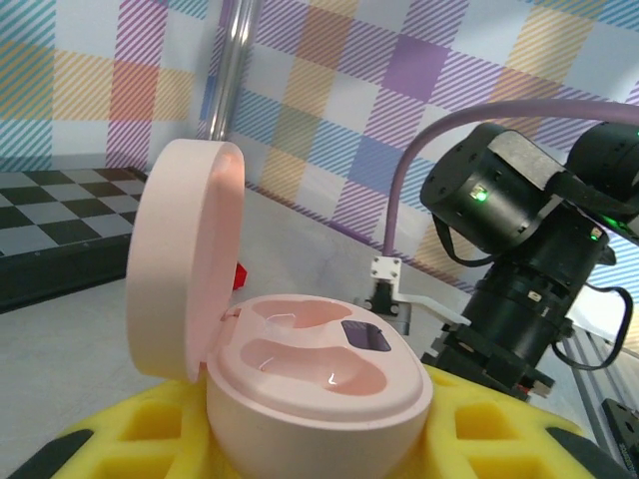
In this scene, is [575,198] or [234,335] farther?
[575,198]

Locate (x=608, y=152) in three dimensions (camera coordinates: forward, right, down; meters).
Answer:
(0.247, 0.188, -0.057)

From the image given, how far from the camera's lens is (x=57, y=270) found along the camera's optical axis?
13.03 inches

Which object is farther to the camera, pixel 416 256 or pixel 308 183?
pixel 308 183

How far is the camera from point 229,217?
0.315 feet

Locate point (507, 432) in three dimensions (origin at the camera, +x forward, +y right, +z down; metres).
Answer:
(0.063, 0.032, 0.031)

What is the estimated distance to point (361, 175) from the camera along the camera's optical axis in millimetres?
742

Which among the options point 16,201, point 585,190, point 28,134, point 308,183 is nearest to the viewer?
point 585,190

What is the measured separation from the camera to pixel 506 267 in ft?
0.868

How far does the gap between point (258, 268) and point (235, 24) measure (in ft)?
1.637

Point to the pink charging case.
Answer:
(319, 385)

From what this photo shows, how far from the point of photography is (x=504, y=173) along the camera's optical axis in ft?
0.771

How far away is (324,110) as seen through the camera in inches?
28.99

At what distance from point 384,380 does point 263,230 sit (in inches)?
21.67

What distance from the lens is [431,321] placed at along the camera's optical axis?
0.515 metres

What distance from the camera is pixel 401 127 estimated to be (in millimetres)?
691

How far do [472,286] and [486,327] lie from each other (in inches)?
19.44

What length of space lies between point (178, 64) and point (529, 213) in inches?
24.76
